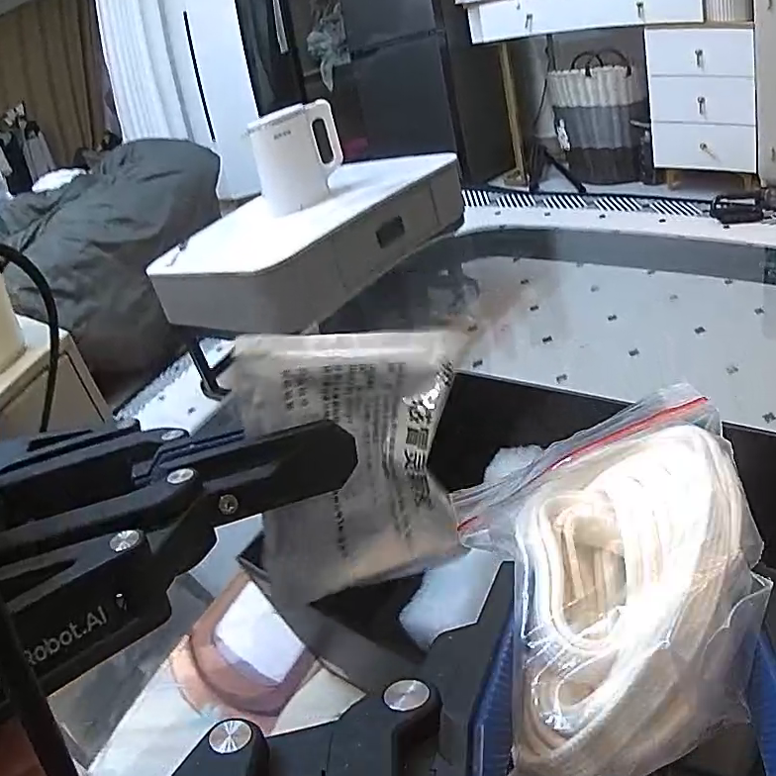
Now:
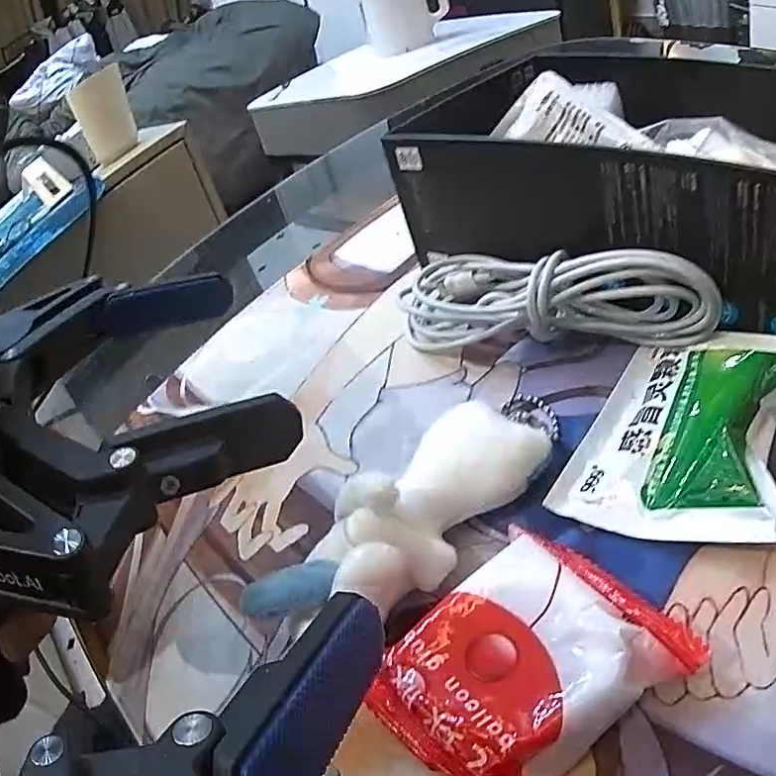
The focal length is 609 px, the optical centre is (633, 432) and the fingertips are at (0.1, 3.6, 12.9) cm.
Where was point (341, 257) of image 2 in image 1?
[225, 642]
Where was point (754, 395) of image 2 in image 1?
out of view
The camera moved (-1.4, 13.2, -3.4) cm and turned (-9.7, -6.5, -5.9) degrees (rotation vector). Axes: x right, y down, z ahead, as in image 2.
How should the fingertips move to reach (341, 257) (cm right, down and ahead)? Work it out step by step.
Match in image 1: (225, 642)
Lens distortion: too large to triangulate
Estimated depth ≈ 29.1 cm
Right of the camera ≈ -15.7 cm
Down from the camera ≈ -9.4 cm
From the fingertips = (right, down, depth) − fingertips = (-15.7, -9.4, 29.1) − (0.1, 3.6, 12.9) = (-15.8, -13.0, 16.2) cm
Between the fingers? no
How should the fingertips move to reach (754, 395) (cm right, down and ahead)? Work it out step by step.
Match in image 1: out of view, so can't triangulate
Estimated depth ≈ 18.0 cm
Right of the camera = (x − centre x) × depth / focal length = (754 − 633) × 18.0 / 609 = 3.6 cm
Down from the camera = (y − centre y) × depth / focal length = (395 − 432) × 18.0 / 609 = -1.1 cm
From the fingertips = (right, down, depth) − fingertips = (3.6, -1.1, 18.0) − (0.1, 3.6, 12.9) = (3.5, -4.7, 5.1) cm
Between the fingers? no
